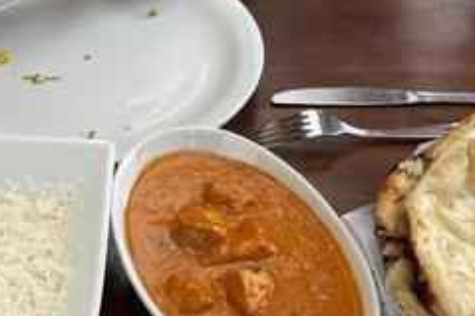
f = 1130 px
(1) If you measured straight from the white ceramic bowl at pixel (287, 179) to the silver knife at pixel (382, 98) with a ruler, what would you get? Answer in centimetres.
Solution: 13.9 cm.
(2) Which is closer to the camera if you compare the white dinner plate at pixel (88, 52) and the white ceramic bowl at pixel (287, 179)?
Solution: The white ceramic bowl.
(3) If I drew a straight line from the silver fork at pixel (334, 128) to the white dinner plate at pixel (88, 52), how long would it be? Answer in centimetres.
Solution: 19.1 cm.
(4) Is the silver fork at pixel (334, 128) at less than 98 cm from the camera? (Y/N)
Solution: Y.
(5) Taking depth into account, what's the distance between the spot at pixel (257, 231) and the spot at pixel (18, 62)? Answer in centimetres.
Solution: 24.5 cm.
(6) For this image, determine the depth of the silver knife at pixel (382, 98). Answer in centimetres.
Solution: 81.1 cm.
